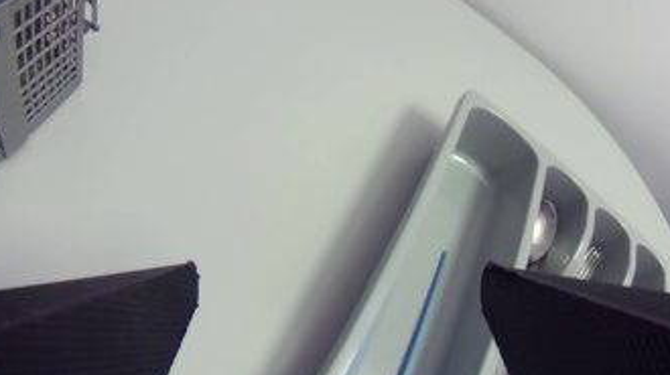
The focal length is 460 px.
Find the real distance, not the image one, between point (443,244) and the organizer near (470,163).
Answer:
It's about 3.6 inches.
So how far is point (246,161) from point (630,207)?
Answer:
That's roughly 19.0 inches.
how far away is the organizer near (470,163) from the camera in this shot
Answer:
Around 15.7 inches.
How far off is point (175,61) from whoever took this picture?
Answer:
It's 12.9 inches away.
What depth does the camera see point (356,363) at?
Answer:
Maybe 10.4 inches.
